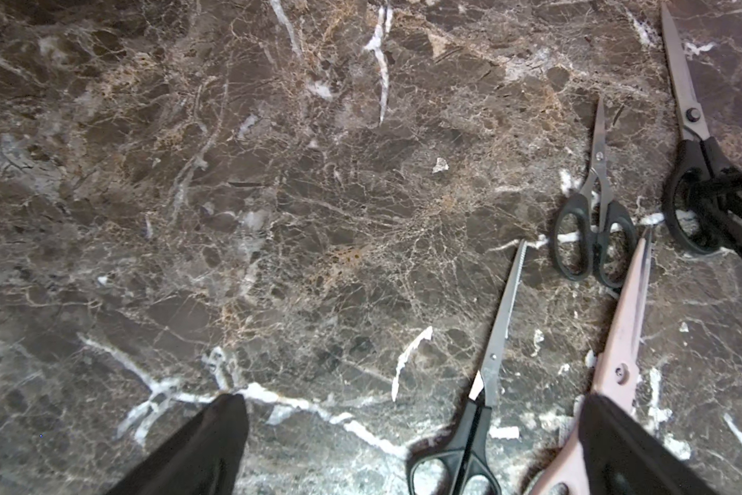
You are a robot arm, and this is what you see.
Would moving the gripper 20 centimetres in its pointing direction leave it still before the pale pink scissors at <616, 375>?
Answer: No.
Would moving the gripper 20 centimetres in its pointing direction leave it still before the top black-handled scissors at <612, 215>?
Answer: No.
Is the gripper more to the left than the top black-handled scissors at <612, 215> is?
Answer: Yes.
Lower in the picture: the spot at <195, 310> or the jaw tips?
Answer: The jaw tips.
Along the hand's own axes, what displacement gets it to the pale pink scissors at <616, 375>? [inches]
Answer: Right: 4.9 inches, down: 3.7 inches and forward: 3.5 inches.
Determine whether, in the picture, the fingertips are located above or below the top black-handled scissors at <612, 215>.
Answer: Below.
